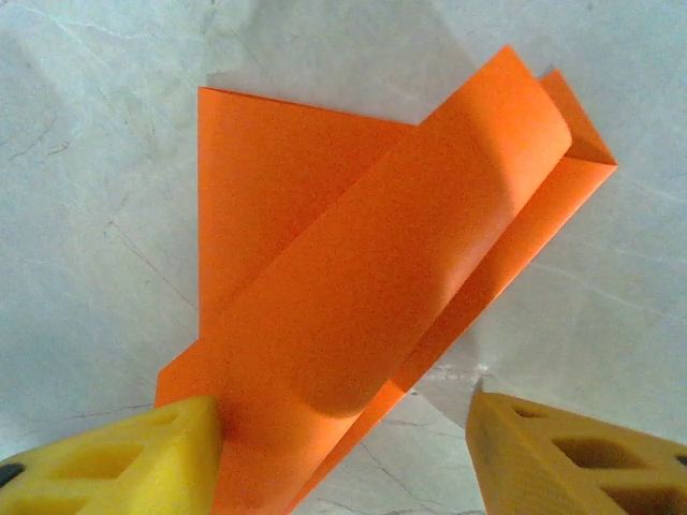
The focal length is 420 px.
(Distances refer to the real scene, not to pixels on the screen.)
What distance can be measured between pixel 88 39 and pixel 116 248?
0.178 feet

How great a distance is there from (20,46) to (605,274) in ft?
0.481

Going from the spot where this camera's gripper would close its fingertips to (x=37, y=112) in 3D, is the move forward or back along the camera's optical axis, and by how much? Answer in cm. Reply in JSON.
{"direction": "forward", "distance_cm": 2.2}

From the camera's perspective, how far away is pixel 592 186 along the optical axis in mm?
68

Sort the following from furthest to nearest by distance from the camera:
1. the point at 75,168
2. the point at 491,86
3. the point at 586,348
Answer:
the point at 75,168 > the point at 586,348 > the point at 491,86

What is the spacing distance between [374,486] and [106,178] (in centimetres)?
11.0

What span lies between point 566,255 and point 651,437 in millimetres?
32

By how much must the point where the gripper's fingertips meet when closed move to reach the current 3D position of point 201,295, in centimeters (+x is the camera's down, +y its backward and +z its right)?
(-2.5, -1.8, -3.8)

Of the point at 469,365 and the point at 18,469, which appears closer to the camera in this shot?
the point at 18,469

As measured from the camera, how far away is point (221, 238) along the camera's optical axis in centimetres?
10.0

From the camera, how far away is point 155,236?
0.372 ft

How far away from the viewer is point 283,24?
8.0 cm

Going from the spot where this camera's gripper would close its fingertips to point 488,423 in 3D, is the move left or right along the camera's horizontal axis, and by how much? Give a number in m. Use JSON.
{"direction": "right", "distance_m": 0.028}

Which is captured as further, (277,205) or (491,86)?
(277,205)

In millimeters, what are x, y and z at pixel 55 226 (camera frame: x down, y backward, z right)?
(-10, -129, -88)

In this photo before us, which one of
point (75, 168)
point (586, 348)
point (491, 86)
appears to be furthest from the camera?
point (75, 168)

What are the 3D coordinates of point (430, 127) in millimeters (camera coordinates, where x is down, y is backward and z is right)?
(-20, -62, 14)

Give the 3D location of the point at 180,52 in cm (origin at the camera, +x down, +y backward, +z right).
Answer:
(-4.5, -9.1, -3.4)

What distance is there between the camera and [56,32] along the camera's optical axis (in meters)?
0.103

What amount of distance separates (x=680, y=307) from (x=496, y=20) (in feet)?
0.184

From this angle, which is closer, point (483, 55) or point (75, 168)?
point (483, 55)

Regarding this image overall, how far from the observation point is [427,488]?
10.6cm

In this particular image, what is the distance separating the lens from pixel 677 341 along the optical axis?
0.072 meters

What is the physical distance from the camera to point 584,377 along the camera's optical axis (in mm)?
80

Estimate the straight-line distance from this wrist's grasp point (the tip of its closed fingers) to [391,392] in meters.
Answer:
0.012

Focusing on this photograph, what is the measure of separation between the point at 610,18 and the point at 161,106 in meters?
0.089

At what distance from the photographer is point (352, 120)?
0.261 feet
